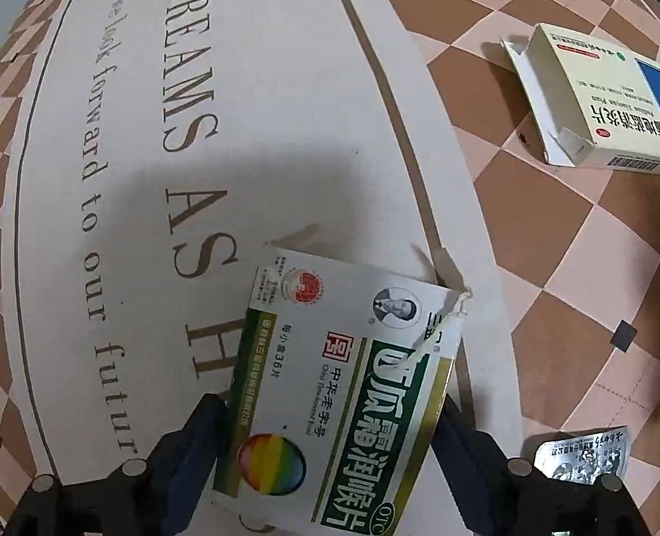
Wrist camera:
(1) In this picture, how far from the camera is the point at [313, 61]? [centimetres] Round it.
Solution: 13 centimetres or so.
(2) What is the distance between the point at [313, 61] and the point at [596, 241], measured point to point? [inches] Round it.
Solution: Roughly 5 inches in a straight line.
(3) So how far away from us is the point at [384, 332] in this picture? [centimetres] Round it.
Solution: Close to 10 centimetres.
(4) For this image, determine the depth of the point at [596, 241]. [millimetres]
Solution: 104 millimetres.
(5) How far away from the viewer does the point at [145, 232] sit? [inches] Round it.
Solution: Close to 5 inches.
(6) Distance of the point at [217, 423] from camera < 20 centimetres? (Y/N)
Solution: Y
